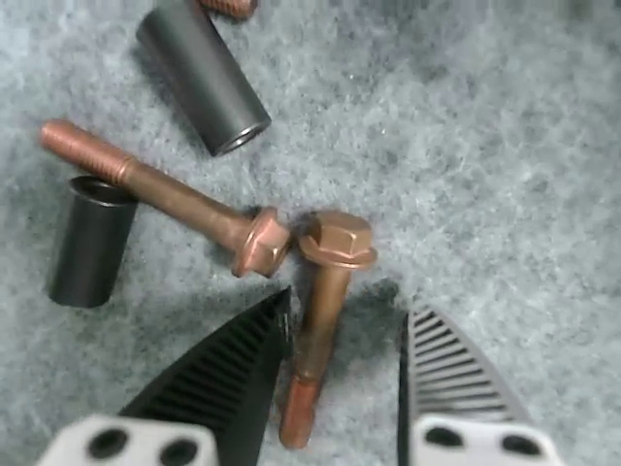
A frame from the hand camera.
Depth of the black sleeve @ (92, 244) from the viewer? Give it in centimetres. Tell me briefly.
The camera sees the black sleeve @ (92, 244) at a depth of 11.8 cm.
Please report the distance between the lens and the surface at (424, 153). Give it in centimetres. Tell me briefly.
Relative to the camera, the surface at (424, 153) sits at a depth of 11.5 cm.
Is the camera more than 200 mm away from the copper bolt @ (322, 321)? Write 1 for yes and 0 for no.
0
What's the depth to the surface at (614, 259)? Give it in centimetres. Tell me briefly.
From the viewpoint of this photo, the surface at (614, 259) is 11.5 cm away.
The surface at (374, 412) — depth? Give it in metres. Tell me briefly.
Measured from the camera, the surface at (374, 412) is 0.135 m away.
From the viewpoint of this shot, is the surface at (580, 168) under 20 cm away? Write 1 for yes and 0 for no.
1
